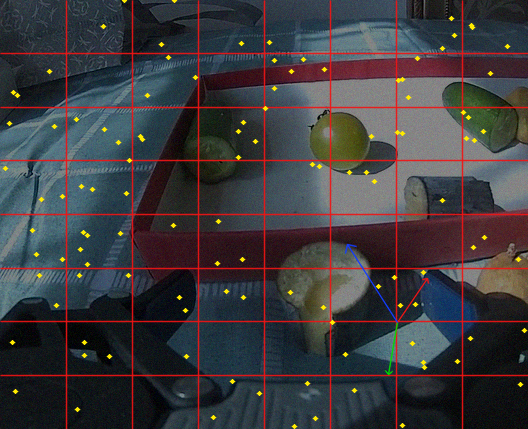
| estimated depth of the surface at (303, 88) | 12.0 inches |
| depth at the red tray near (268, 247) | 6.4 inches |
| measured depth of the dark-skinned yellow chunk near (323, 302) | 5.2 inches |
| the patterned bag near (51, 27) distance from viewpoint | 16.8 inches |
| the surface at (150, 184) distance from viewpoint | 7.7 inches |
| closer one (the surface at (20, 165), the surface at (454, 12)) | the surface at (20, 165) |
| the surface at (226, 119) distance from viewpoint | 9.7 inches |
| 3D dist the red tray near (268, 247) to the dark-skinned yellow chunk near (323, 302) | 1.5 inches |
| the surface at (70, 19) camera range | 16.7 inches |
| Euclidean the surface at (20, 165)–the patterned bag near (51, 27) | 9.8 inches |
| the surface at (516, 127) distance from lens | 9.1 inches |
